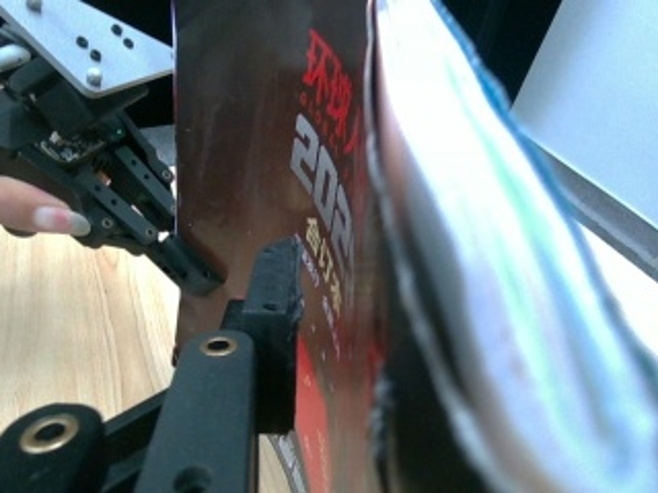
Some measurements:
range to the surface at (x=29, y=315) = 0.337 m
3D distance between the surface at (x=611, y=66) and the surface at (x=181, y=282) = 1.607 m
camera depth of the surface at (x=181, y=282) = 0.241 m
extra camera distance the surface at (x=23, y=251) compared to the surface at (x=130, y=163) = 0.146 m
the surface at (x=611, y=66) depth estimate = 1.410 m
measured depth of the surface at (x=122, y=183) = 0.245 m
depth at the surface at (x=204, y=153) = 0.195 m
